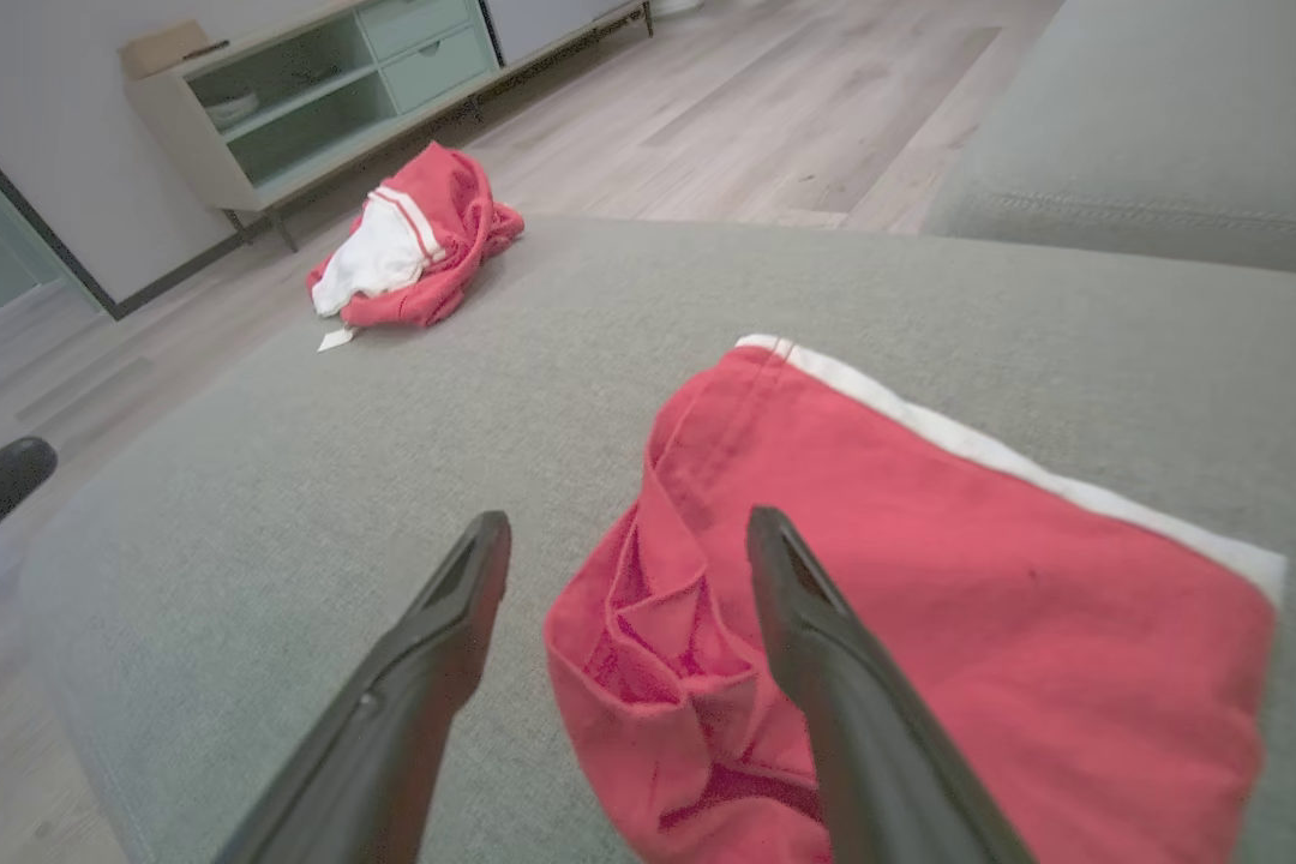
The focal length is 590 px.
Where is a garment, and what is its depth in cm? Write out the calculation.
Position in the image: (433, 226)
Endpoints: (348, 326), (482, 171)
Size in the image = √((482 − 348)² + (326 − 171)²) = 205 px
Real size ≈ 15.3 cm
Distance from the camera = focal length × real size / size in the image = 590 × 15.3 / 205 = 44.0 cm
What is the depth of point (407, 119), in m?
1.86
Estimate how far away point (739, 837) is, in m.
0.12
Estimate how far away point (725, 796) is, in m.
0.12
